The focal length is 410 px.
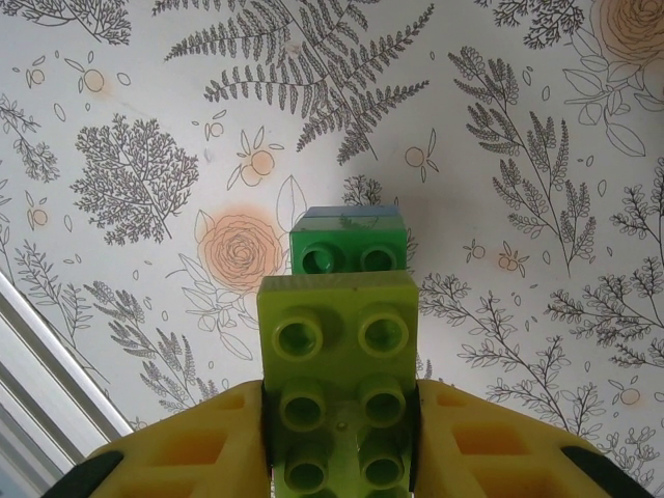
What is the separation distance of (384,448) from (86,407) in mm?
211

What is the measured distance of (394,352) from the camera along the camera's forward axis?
0.252 ft

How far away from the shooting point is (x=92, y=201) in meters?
0.19

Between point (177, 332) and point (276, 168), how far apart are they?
9.9 cm

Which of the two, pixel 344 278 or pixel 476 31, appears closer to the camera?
pixel 344 278

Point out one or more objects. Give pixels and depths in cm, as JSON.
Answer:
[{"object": "lime-green lego brick", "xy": [337, 353], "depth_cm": 8.0}]

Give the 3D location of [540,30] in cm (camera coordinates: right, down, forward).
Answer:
(8.1, -8.6, 15.9)

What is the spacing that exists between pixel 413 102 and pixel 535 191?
0.07 metres

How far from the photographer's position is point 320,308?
78 millimetres

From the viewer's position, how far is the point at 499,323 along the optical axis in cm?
19.3

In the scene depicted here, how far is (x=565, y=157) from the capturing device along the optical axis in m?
0.17

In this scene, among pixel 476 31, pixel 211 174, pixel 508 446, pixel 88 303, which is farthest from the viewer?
pixel 88 303

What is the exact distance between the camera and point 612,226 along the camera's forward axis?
17.7 cm

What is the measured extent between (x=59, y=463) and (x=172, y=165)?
194 millimetres

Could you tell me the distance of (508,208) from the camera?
0.18m

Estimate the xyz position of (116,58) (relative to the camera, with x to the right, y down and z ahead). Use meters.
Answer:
(-0.094, -0.082, 0.173)

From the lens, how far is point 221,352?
20.8 cm

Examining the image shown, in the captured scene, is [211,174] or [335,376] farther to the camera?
[211,174]
